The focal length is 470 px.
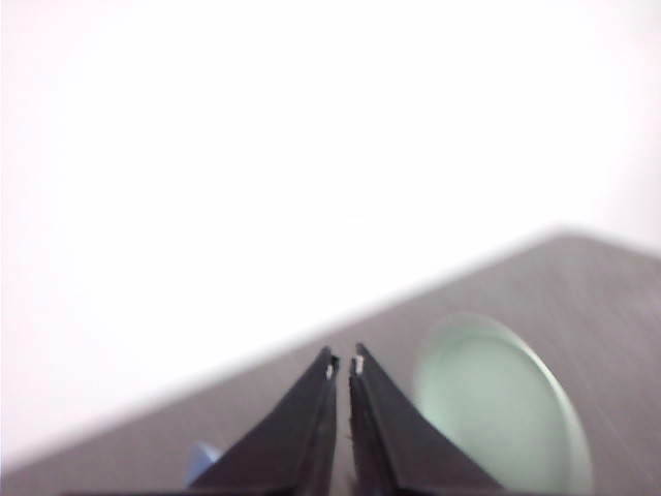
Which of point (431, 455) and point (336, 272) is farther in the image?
point (336, 272)

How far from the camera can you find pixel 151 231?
67.2 cm

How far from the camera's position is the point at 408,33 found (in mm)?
756

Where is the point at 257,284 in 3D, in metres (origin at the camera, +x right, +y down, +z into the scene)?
(-0.142, 0.062, 0.771)

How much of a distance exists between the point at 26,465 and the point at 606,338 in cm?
85.5

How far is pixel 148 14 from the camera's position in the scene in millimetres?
592

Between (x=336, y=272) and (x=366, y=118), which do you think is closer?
(x=366, y=118)

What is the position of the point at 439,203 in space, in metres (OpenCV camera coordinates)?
(0.182, -0.084, 0.892)

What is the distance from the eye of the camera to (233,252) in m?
0.737

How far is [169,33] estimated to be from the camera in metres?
0.609

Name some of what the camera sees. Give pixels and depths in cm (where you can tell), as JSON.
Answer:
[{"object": "blue plate", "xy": [201, 457]}, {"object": "pale green plate", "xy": [496, 404], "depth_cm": 47.7}]

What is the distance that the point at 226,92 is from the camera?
661 mm

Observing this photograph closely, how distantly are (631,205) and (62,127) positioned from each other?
3.964ft

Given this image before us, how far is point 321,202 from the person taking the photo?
0.778 meters

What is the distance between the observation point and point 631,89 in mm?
1029

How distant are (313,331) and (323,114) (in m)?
0.377

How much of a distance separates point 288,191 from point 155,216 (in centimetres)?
20.1

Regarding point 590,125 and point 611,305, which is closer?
point 611,305
